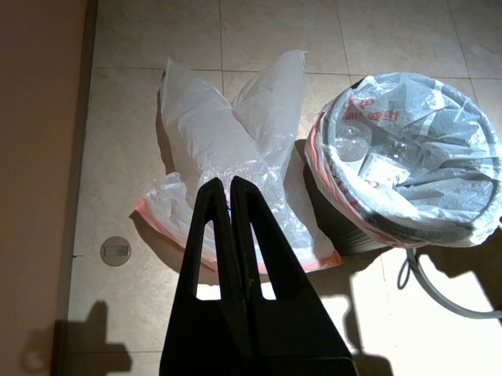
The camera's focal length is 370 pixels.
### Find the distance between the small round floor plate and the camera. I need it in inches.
30.0

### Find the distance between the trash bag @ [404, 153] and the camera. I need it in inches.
26.1

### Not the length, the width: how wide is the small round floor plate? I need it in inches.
2.4

